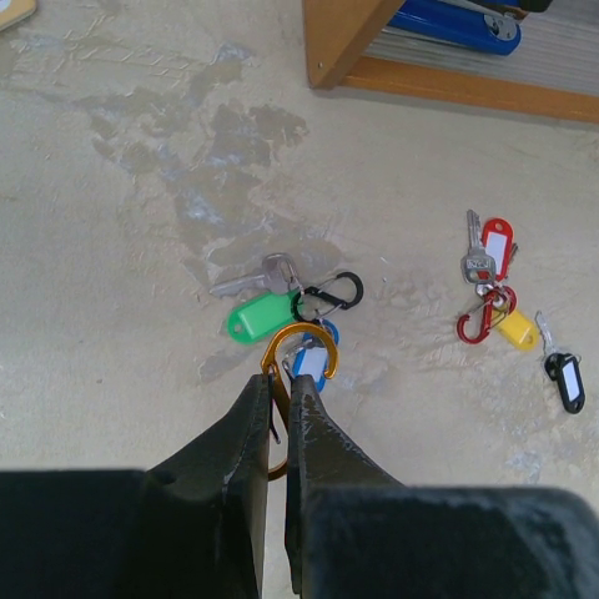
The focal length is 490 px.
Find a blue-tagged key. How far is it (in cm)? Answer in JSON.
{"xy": [311, 361], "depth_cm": 29.5}
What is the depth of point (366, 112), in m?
0.33
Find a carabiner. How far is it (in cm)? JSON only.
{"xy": [317, 290], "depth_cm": 29.6}
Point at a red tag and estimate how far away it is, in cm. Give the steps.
Location: (497, 231)
Opposite edges: (497, 219), (497, 280)
Size in pixels = 280 - 219 = 61 px
True size ≈ 4.6 cm
Depth = focal length × true size / size in pixels = 490 × 4.6 / 61 = 37.0 cm
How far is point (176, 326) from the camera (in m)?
0.27
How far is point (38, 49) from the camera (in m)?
0.26
